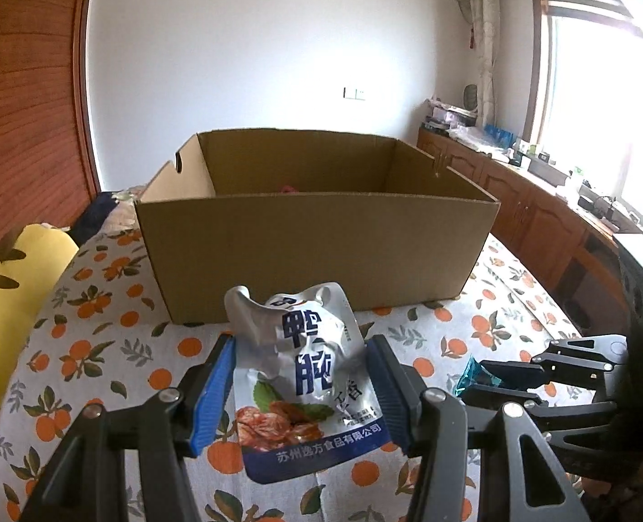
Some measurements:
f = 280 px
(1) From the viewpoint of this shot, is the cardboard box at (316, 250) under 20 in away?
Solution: yes
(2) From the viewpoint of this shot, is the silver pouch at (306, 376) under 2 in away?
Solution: no
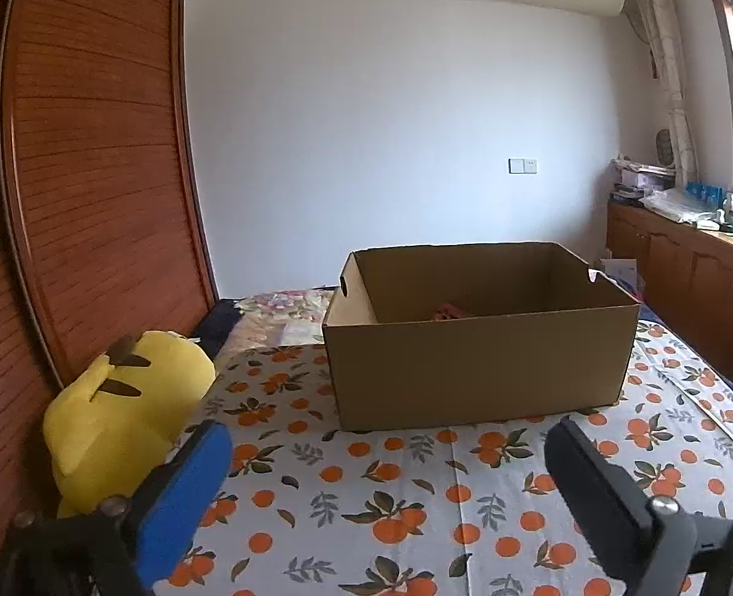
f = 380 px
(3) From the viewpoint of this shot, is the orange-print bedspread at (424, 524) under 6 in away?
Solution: no
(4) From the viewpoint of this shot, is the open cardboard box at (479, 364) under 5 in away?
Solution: no
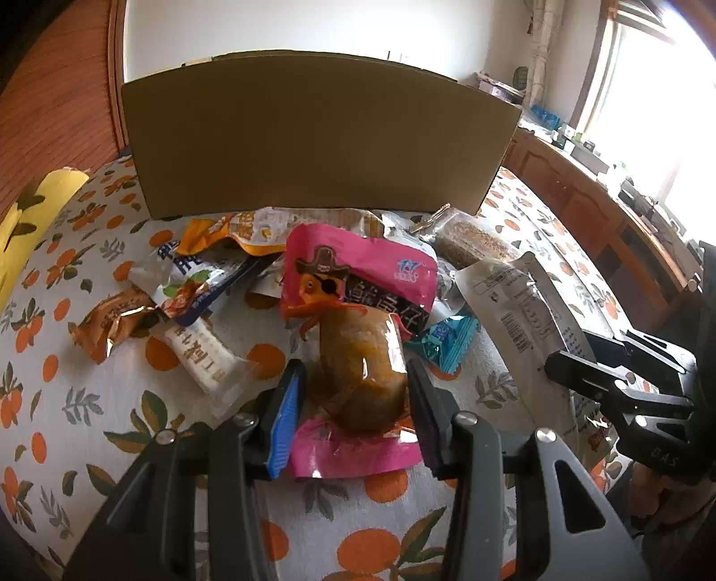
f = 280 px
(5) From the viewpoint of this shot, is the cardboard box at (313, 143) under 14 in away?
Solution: yes
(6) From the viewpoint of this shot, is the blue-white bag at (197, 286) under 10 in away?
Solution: yes
